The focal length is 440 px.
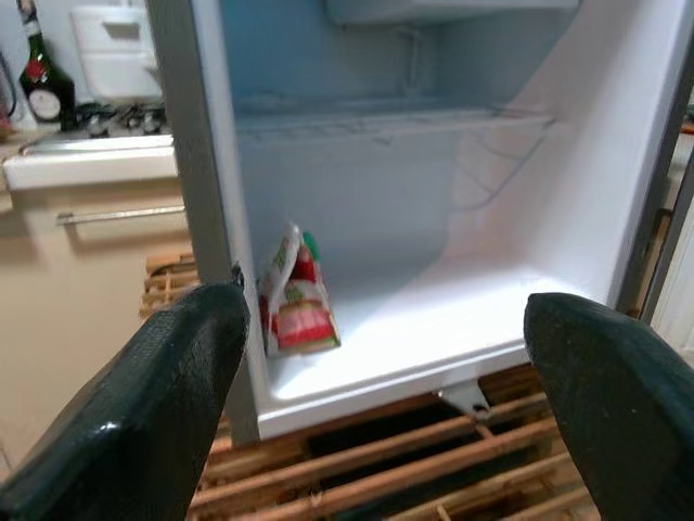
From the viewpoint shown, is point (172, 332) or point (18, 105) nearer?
point (172, 332)

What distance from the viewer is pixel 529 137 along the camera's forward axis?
49.8 cm

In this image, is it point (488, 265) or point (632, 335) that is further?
point (488, 265)

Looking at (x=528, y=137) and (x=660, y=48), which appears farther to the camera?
(x=528, y=137)

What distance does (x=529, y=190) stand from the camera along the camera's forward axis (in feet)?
1.71

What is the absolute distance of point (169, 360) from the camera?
0.215ft

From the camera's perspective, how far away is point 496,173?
1.852 ft

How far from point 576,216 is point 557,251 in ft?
0.16

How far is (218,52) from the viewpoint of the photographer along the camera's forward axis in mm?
242

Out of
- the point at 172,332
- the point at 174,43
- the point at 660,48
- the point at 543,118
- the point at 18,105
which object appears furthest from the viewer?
the point at 18,105

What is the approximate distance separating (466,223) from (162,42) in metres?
0.45

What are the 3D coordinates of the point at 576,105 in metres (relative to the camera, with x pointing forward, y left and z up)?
(0.435, -0.228, 0.154)

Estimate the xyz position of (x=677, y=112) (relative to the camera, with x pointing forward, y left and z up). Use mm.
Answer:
(361, -274, 123)

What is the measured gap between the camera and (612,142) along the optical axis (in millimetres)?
408

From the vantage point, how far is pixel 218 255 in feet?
0.94

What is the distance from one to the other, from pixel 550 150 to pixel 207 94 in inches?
14.98

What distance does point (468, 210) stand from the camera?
23.31 inches

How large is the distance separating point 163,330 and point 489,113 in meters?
0.49

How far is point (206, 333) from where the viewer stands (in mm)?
77

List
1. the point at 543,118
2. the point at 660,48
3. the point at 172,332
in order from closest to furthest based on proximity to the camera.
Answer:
the point at 172,332
the point at 660,48
the point at 543,118

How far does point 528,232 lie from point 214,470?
430 mm

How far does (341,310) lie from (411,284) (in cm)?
9.8

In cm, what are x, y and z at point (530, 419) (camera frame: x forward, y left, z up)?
(41.9, -17.6, -15.4)
